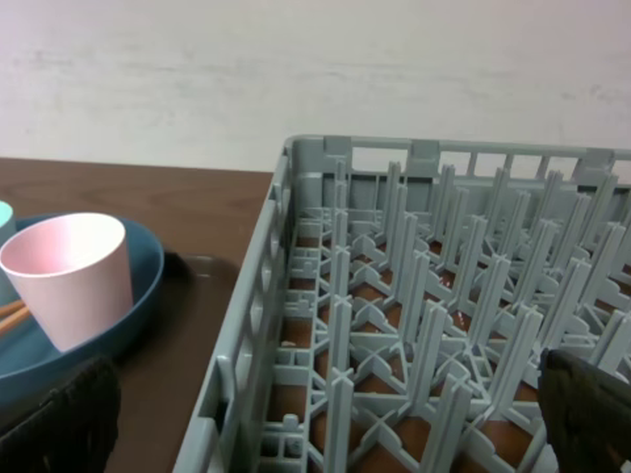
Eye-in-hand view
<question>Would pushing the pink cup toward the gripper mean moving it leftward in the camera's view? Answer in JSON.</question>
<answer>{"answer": "no"}</answer>
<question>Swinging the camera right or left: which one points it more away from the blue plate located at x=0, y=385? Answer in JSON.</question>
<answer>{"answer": "right"}</answer>
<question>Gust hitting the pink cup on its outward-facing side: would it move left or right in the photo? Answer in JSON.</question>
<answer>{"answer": "right"}</answer>
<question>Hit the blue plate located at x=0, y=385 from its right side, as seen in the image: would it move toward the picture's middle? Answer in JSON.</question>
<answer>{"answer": "no"}</answer>
